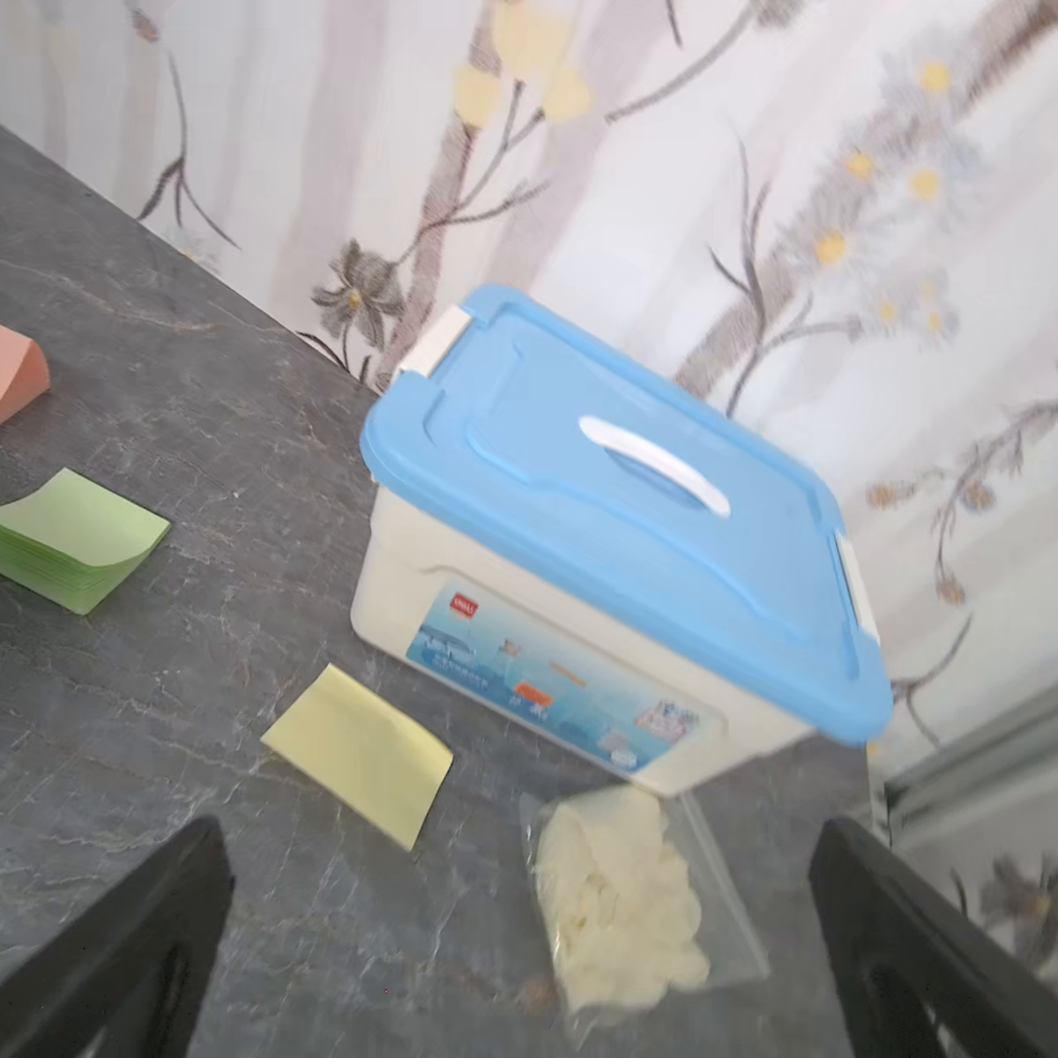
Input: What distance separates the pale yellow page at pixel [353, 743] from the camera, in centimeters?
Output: 38.0
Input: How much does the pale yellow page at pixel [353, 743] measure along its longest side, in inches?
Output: 4.2
